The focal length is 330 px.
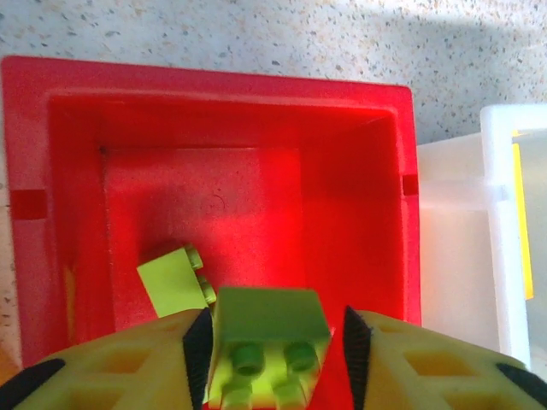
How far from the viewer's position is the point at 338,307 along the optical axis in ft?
0.503

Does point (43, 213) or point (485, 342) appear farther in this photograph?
point (485, 342)

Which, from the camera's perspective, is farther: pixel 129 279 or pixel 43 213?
pixel 129 279

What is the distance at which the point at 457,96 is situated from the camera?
0.745 feet

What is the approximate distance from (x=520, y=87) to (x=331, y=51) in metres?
0.163

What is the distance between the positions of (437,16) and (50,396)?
27.1 centimetres

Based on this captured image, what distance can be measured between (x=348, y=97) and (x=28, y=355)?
111 millimetres

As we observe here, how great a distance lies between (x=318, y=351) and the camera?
9.0 cm

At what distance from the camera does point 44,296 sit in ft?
0.256

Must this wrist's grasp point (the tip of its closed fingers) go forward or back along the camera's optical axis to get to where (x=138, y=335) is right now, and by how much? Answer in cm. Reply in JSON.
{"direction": "back", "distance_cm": 2.1}

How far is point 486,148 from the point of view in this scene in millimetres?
133

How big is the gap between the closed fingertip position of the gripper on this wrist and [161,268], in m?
0.057

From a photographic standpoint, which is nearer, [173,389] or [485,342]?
[173,389]

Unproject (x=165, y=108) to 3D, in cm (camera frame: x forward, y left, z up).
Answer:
(9.2, 3.0, 2.7)

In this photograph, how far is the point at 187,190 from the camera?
16.3cm

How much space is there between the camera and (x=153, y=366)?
6.0 centimetres

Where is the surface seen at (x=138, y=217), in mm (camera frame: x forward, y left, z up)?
(155, 63, -6)

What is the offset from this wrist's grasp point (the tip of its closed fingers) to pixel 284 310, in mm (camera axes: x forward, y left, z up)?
(2, -2, 4)

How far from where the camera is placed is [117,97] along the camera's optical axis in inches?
3.27

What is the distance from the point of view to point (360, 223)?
5.29 inches

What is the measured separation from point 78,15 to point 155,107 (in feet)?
0.327

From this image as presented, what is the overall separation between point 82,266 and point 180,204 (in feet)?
0.208

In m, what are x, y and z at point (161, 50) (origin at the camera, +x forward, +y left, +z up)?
(0.161, 0.054, 0.075)

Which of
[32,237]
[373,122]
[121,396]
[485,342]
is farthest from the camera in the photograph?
[485,342]

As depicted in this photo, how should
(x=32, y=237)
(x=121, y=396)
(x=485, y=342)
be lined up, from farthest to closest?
1. (x=485, y=342)
2. (x=32, y=237)
3. (x=121, y=396)

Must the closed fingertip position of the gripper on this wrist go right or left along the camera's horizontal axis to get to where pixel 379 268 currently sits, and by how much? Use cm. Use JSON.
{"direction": "right", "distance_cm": 3.9}

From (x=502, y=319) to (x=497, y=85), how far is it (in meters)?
0.184
